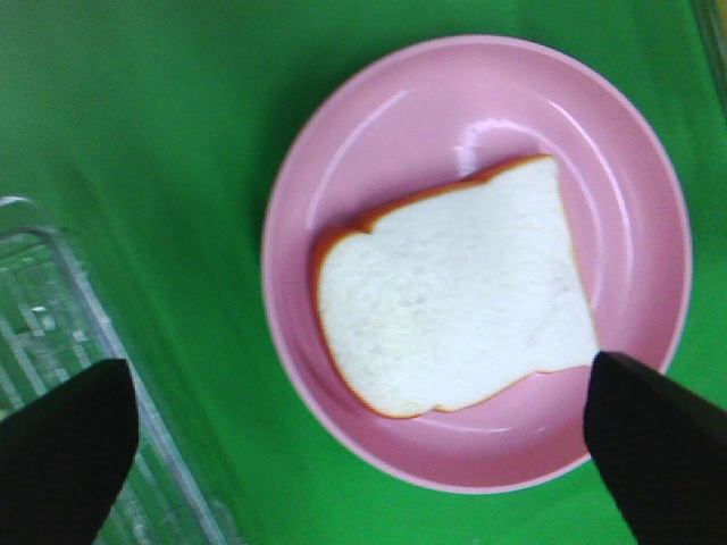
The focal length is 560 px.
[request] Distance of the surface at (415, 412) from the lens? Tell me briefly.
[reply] 26.4 centimetres from the camera.
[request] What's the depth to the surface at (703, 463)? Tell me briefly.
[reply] Close to 8.5 centimetres.
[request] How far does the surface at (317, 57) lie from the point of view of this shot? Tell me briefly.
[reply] It's roughly 26.0 centimetres from the lens.
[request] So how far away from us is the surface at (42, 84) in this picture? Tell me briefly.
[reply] 23.7 centimetres or so.
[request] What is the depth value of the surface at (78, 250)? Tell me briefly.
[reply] Close to 24.8 centimetres.
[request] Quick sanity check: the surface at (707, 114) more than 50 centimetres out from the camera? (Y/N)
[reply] N
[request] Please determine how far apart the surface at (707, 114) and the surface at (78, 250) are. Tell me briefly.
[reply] It's about 32.7 centimetres.
